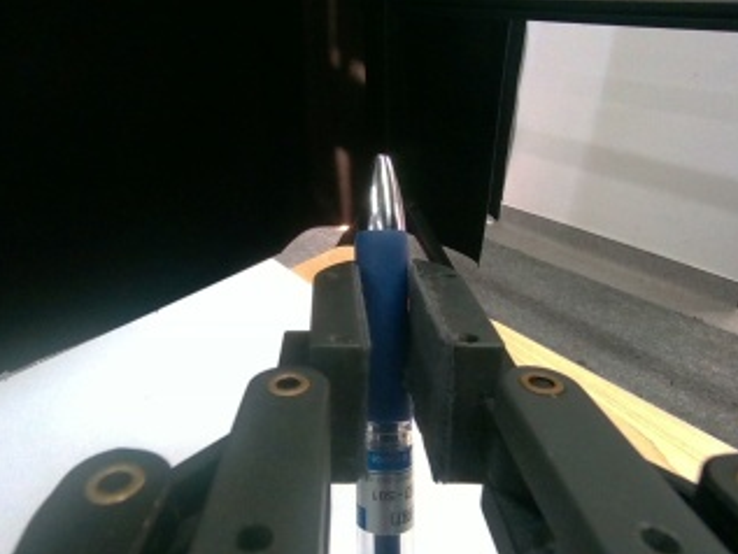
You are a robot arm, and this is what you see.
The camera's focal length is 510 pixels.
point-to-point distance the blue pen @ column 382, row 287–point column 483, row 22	1.09 metres.
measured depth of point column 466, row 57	1.09 metres.
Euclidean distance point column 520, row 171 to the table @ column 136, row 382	1.58 metres.
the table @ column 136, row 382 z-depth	0.37 metres.
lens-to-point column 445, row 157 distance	1.25 metres.
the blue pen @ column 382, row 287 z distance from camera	0.09 metres.
